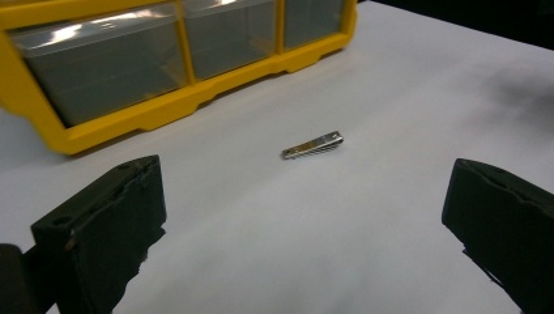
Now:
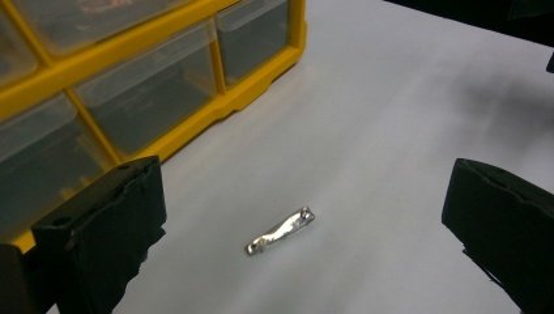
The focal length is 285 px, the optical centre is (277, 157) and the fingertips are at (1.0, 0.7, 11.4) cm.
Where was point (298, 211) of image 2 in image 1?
[329, 136]
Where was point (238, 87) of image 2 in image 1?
[292, 52]
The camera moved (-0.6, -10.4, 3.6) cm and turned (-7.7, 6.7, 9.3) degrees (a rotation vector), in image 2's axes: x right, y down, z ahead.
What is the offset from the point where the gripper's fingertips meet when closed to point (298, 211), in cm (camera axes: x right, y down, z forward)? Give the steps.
In image 1: (329, 136)
Lens distortion: small
Without the rotation = (329, 136) rotated by (7.7, -6.7, -9.3) degrees = (289, 92)
Disparity in y = 92 - 211 = -119 px
Pixels from centre = 92 - 157 = -65 px
Depth = (focal length * move down - pixels from centre * move ahead) / disparity = (285 * (-10.4) - (-65) * 3.6) / (-119) = (-2964 - (-234)) / (-119) = -2730 / (-119) = 22.9 cm
Right of the camera = (x - centre x) * depth / focal length = (298 - 277) * 22.9 / 285 = 1.7 cm
Down from the camera = (y - centre y) * depth / focal length = (211 - 157) * 22.9 / 285 = 4.3 cm
Offset = (right, down, depth) - fingertips = (1.7, 4.3, 22.9) - (1.0, 0.7, 11.4) = (0.7, 3.6, 11.5) cm
If I closed now, would that point be between the fingertips? no
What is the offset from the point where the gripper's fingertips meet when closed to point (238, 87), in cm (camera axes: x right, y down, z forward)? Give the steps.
In image 1: (292, 52)
Lens distortion: small
Without the rotation = (292, 52) rotated by (7.7, -6.7, -9.3) degrees = (237, 7)
Disparity in y = 7 - 87 = -80 px
Pixels from centre = 7 - 157 = -150 px
Depth = (focal length * move down - pixels from centre * move ahead) / disparity = (285 * (-10.4) - (-150) * 3.6) / (-80) = (-2964 - (-540)) / (-80) = -2424 / (-80) = 30.3 cm
Right of the camera = (x - centre x) * depth / focal length = (238 - 277) * 30.3 / 285 = -4.1 cm
Down from the camera = (y - centre y) * depth / focal length = (87 - 157) * 30.3 / 285 = -7.4 cm
Offset = (right, down, depth) - fingertips = (-4.1, -7.4, 30.3) - (1.0, 0.7, 11.4) = (-5.1, -8.1, 18.9) cm
If I closed now, would that point be between the fingertips? no
